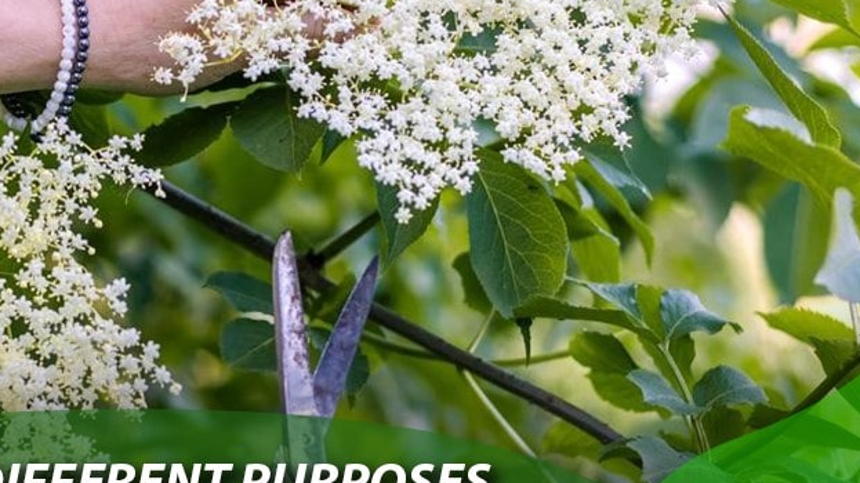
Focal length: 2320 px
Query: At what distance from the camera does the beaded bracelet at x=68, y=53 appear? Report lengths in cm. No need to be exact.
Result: approximately 95 centimeters
